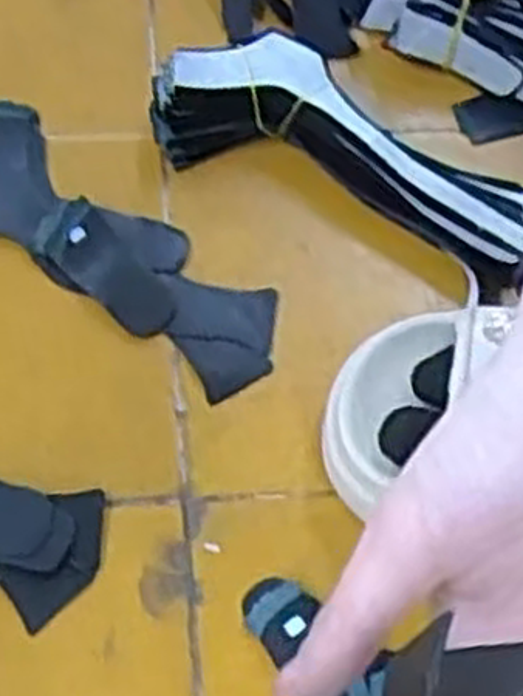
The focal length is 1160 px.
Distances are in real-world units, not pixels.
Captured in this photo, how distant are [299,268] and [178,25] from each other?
161 mm

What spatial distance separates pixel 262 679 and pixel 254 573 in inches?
1.71

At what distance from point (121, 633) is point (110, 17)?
0.335m

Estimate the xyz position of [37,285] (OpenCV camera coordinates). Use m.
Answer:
(-0.108, -0.030, 0.558)

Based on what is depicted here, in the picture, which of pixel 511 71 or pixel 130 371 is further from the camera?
pixel 511 71

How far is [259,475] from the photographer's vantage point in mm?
529

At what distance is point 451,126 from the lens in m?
0.627

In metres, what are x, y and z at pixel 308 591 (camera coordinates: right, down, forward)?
(0.020, 0.103, 0.507)

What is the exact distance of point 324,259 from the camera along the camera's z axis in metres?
0.586

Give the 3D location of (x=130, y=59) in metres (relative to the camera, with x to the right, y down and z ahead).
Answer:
(-0.072, -0.158, 0.623)

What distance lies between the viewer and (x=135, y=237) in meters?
0.573

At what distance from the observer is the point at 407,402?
0.511 m

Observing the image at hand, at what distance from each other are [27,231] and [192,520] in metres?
0.164

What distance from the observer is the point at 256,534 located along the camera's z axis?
0.517 meters

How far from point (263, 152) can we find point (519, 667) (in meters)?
0.373

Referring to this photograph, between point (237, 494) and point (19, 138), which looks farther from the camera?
point (19, 138)

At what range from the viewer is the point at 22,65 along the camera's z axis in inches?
24.00

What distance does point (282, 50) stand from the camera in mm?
589

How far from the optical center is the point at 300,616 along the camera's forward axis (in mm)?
500

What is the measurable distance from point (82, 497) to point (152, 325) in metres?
0.090

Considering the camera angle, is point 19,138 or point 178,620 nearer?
point 178,620
